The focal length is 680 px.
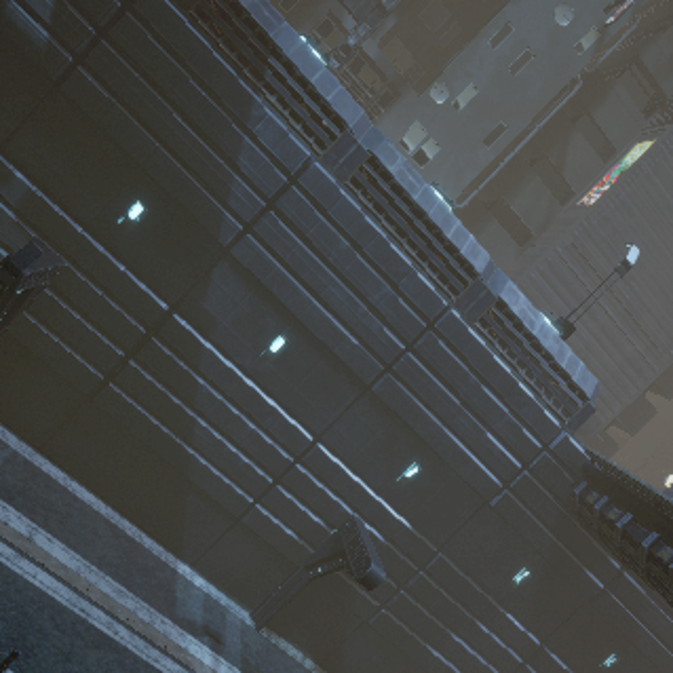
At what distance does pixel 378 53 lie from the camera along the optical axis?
106ft

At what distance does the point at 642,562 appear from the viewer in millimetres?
18344

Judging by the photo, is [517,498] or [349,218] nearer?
[349,218]

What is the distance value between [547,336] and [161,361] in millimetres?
12605

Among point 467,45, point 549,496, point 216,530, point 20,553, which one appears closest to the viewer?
point 20,553

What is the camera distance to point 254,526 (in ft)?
70.5

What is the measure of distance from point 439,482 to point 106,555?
10803 millimetres

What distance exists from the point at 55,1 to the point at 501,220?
937 inches

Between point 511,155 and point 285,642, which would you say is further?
point 511,155

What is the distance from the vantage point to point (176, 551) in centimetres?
2143

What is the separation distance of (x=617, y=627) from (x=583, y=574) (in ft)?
9.51

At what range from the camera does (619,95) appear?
1403 inches

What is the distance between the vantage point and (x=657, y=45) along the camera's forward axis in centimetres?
3552

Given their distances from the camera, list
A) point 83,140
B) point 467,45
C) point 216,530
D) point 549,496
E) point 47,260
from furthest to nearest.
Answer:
point 467,45 > point 549,496 > point 216,530 > point 83,140 > point 47,260

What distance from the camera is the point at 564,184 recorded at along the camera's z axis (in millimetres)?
36413

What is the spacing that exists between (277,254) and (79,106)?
6.40 meters

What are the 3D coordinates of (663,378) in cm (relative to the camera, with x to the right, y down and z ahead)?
(1895, 263, 3856)

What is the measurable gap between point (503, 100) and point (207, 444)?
882 inches

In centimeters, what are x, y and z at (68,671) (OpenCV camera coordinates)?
(-555, 700, 1337)

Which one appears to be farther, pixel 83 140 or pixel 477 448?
pixel 477 448

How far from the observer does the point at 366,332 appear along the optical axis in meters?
21.0

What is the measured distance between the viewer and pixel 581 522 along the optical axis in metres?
22.3

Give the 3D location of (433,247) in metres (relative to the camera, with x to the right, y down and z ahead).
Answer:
(3.08, -2.64, 21.67)
